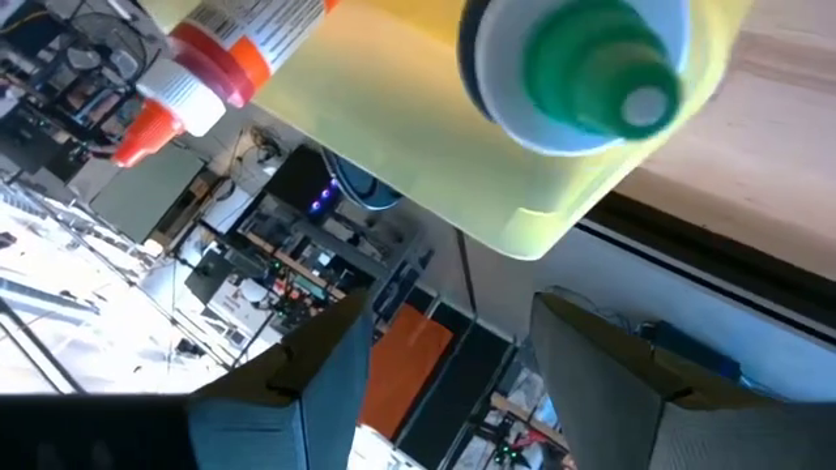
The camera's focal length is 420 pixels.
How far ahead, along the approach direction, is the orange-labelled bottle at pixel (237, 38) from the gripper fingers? About 47 millimeters.
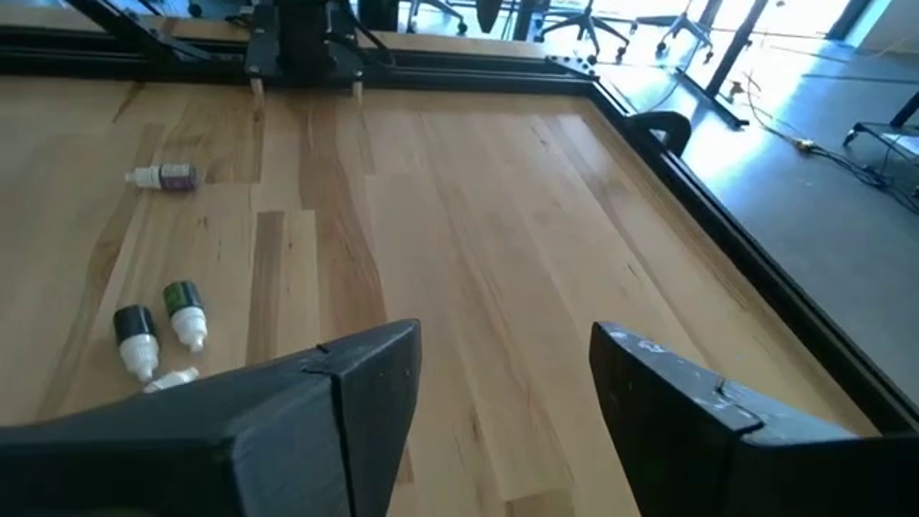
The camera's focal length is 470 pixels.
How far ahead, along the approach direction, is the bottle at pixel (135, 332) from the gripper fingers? About 138 millimeters.
